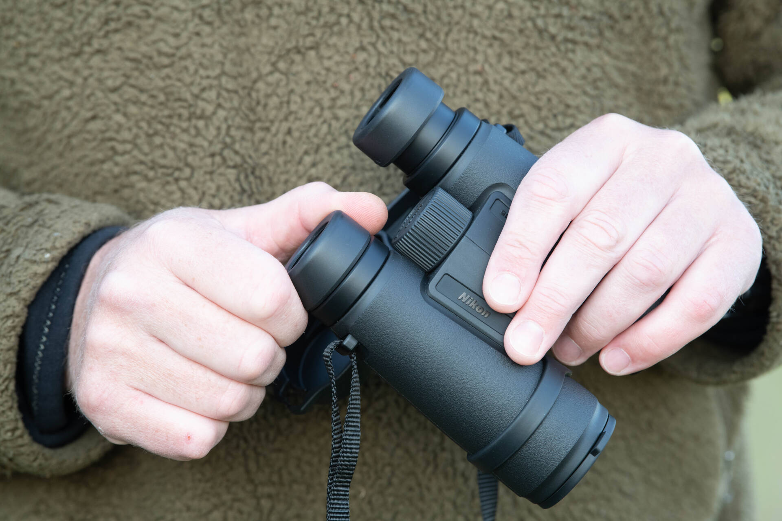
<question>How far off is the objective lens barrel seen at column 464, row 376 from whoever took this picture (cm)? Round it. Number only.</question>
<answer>20</answer>
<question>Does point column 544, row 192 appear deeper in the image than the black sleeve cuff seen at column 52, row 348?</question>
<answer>No.</answer>
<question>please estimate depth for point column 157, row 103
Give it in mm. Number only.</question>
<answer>255</answer>
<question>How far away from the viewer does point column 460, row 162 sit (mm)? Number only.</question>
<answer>213</answer>
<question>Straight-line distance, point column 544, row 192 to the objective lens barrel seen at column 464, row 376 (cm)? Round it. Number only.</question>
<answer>6</answer>
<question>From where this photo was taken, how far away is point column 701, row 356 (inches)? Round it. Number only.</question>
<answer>11</answer>
